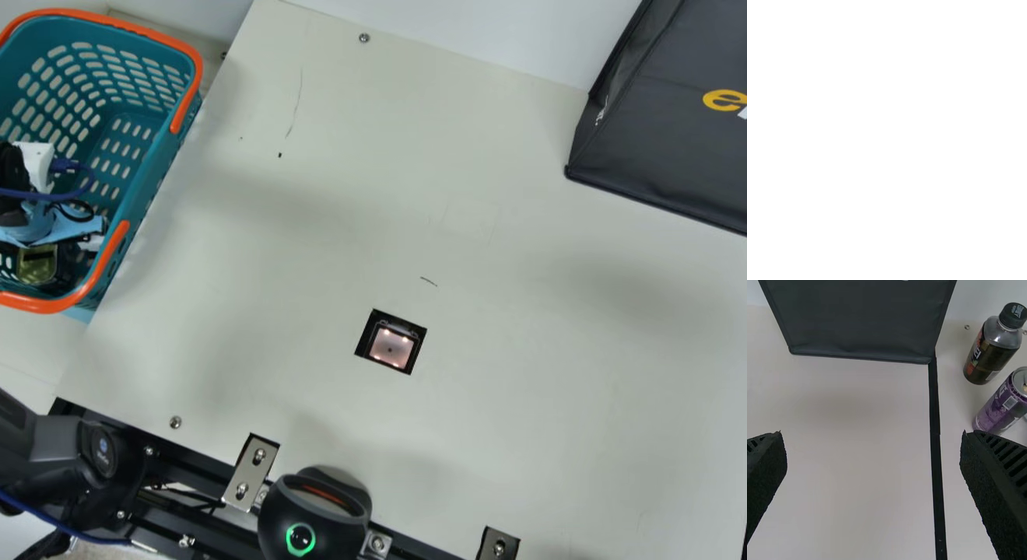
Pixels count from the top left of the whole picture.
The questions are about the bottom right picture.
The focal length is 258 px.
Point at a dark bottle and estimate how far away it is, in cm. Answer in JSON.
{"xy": [994, 347], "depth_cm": 43.0}
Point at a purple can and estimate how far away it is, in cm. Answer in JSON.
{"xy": [1012, 398], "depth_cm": 35.9}
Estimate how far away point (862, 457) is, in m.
0.445
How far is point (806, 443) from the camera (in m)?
0.449
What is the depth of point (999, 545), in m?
0.076
